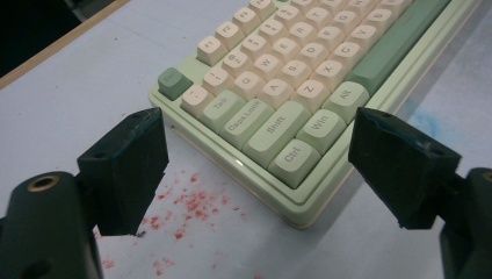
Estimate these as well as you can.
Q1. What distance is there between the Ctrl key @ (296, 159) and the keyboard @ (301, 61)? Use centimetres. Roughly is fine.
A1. Roughly 7cm

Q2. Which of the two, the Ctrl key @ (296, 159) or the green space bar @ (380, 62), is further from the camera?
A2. The green space bar

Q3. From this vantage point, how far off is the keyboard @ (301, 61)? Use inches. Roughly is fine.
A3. Roughly 6in

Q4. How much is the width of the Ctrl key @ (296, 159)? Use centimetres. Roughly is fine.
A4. Roughly 2cm

